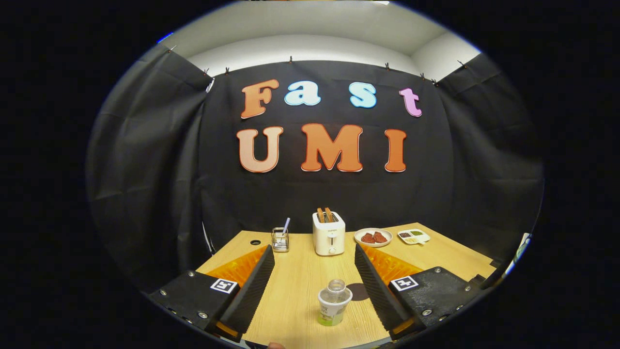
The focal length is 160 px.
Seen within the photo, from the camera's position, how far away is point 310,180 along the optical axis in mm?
836

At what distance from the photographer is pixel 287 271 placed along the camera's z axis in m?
0.462

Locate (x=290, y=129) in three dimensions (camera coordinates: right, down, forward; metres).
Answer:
(-0.131, -0.324, 0.830)

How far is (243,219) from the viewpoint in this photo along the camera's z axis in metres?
0.851

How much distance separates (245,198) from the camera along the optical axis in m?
0.841

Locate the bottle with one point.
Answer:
(333, 301)

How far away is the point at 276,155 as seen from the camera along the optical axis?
2.715 ft

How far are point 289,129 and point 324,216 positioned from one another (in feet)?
1.830

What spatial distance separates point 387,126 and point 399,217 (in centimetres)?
66.2

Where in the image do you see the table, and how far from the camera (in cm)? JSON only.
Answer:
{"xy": [300, 276], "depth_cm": 43.8}

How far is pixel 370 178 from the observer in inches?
33.71

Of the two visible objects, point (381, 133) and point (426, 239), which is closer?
point (426, 239)

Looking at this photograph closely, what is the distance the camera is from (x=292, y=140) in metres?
0.828

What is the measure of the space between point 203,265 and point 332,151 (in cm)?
86.5

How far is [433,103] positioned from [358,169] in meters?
0.994

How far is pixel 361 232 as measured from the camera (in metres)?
0.734

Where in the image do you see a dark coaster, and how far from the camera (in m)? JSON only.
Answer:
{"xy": [359, 291], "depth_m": 0.346}

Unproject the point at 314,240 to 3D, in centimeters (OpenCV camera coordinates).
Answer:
(0.2, 28.6, 62.7)

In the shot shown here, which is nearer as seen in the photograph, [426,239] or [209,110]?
[426,239]

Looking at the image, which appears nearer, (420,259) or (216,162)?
(420,259)
